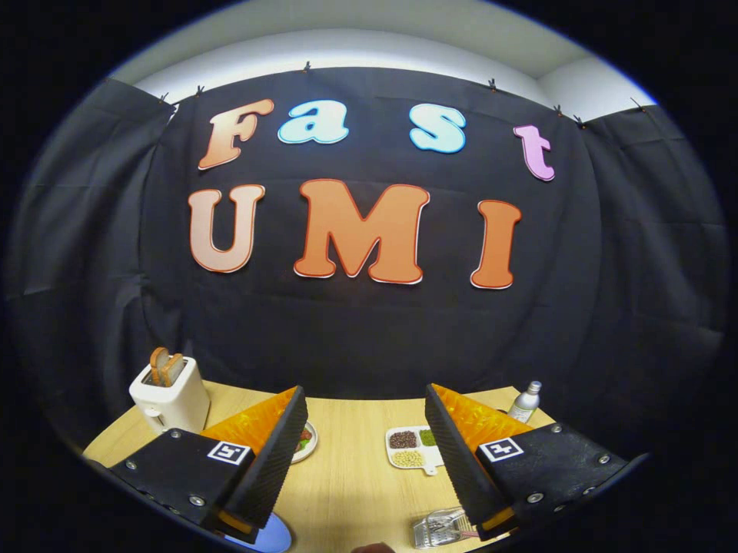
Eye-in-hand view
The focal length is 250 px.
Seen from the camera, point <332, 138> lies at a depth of 622 mm.
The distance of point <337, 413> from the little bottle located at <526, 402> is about 443 mm.
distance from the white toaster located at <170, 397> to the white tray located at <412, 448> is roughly 486 mm
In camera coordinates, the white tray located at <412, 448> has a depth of 393 mm.
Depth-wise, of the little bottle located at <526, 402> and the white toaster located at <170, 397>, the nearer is the white toaster.
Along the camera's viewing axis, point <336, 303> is 669 mm out.
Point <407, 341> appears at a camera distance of 680 mm.
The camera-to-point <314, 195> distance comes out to 632 mm.
